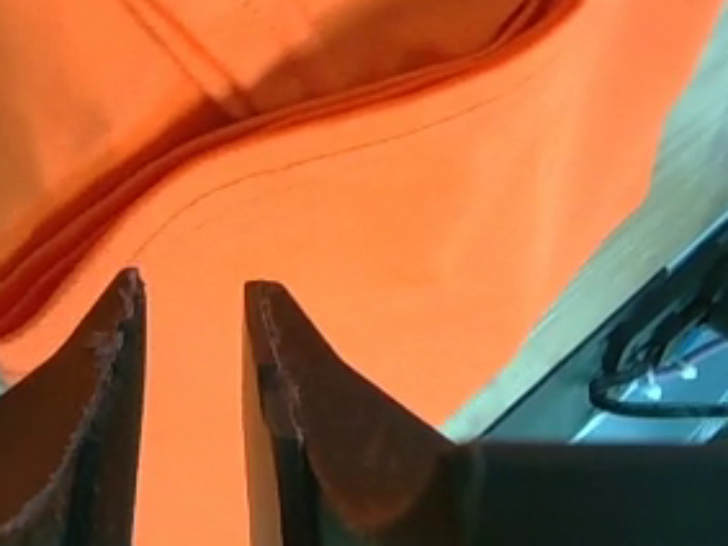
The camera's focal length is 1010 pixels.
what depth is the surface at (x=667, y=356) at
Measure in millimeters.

567 mm

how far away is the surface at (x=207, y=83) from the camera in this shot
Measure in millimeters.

163 mm

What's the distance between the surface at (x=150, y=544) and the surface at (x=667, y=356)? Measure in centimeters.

38.4 cm

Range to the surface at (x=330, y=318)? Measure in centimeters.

23.5 cm

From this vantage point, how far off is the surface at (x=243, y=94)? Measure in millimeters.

169 mm

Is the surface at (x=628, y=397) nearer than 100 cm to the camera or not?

yep

